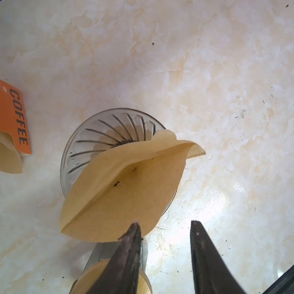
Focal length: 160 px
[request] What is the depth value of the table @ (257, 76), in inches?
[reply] Estimated at 12.2 inches.
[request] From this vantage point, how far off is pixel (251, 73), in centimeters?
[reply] It's 31.1 centimeters away.
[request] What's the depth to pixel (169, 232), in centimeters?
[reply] I'd estimate 31.2 centimeters.
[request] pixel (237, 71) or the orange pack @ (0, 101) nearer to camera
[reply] The orange pack @ (0, 101) is closer.
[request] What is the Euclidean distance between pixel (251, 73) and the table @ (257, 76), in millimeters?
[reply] About 14 millimeters apart.
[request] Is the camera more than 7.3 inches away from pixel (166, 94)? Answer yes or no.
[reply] Yes.
